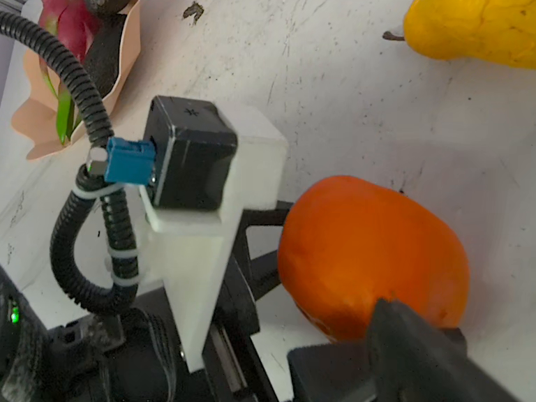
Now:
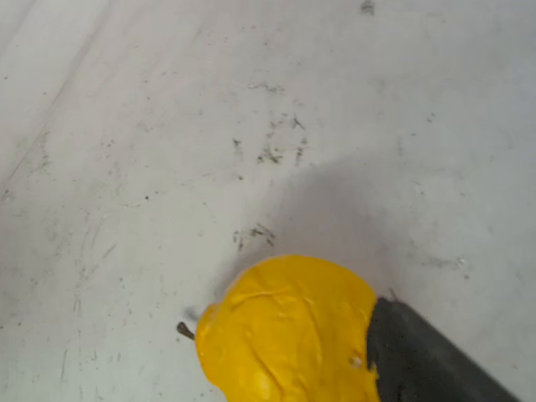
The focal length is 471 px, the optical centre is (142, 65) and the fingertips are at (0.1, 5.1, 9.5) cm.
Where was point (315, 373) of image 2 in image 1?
out of view
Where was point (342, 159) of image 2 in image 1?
out of view
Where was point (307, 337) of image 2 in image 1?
out of view
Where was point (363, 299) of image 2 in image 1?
out of view
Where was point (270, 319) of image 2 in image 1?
out of view
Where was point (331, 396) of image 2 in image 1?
out of view
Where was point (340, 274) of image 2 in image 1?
out of view
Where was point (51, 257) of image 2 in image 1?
[265, 23]
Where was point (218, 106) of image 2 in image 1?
out of view
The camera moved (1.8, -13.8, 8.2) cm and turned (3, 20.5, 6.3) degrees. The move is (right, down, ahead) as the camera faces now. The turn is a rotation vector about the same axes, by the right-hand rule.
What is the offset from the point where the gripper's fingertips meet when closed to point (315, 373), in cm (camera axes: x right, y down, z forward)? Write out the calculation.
In image 1: out of view, so can't triangulate
Estimated depth ≈ 15.8 cm
Right of the camera ≈ 5.8 cm
Down from the camera ≈ 9.7 cm
From the fingertips = (right, down, depth) − fingertips = (5.8, 9.7, 15.8) − (0.1, 5.1, 9.5) = (5.7, 4.6, 6.3) cm
Is that point where the fingertips would close? no
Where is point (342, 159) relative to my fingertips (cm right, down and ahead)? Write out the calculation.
In image 1: out of view, so can't triangulate
Estimated depth ≈ 23.0 cm
Right of the camera ≈ 9.8 cm
Down from the camera ≈ 4.3 cm
From the fingertips = (right, down, depth) − fingertips = (9.8, 4.3, 23.0) − (0.1, 5.1, 9.5) = (9.7, -0.8, 13.5) cm
Is that point where the fingertips would close? no
